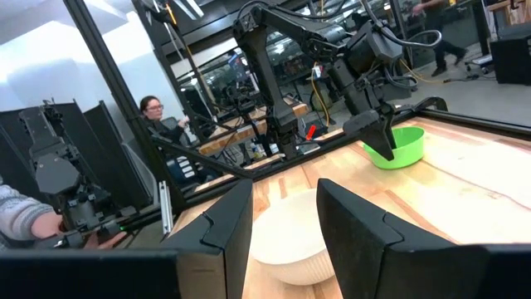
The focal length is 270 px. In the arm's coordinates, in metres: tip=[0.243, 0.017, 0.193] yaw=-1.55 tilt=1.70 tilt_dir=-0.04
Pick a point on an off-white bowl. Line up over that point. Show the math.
Off-white bowl: at (290, 232)
Where the gripper would land: below the picture
Offset right in the picture ≈ -0.045 m
Offset up in the picture ≈ 0.273 m
Picture right, in the arm's axes = (cos(yaw), sin(yaw)) = (cos(-1.55), sin(-1.55)) = (0.021, -1.000)
Picture up, in the arm's axes = (-sin(yaw), cos(yaw)) = (1.000, 0.021)
Move = offset right * picture right + offset up * picture up = -0.045 * (0.021, -1.000) + 0.273 * (1.000, 0.021) = (0.272, 0.051) m
Goal = tip + move = (0.243, 0.017) + (0.272, 0.051) = (0.515, 0.068) m
Distance to move = sqrt(0.272^2 + 0.051^2) = 0.277 m
Already lined up (within 0.02 m)? 0.277 >= 0.02, so no
